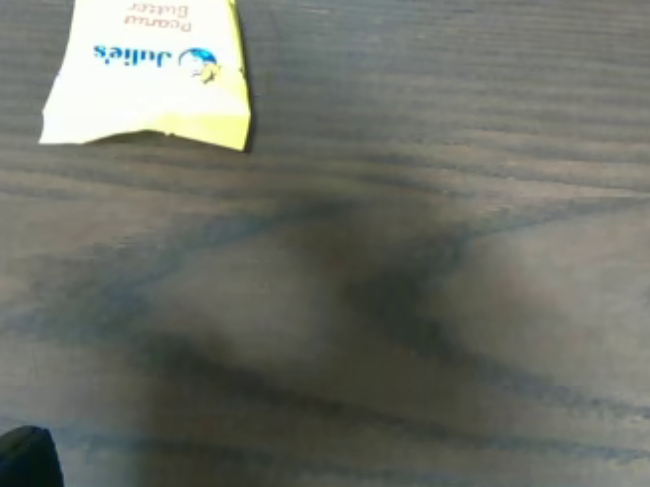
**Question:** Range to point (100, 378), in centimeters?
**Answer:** 19.5

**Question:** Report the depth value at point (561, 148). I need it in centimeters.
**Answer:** 22.7

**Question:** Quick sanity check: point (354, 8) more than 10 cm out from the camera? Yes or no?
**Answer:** yes

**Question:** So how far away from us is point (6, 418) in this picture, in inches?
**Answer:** 7.5

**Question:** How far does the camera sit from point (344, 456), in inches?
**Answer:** 7.5

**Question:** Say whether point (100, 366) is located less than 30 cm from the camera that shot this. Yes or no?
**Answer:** yes

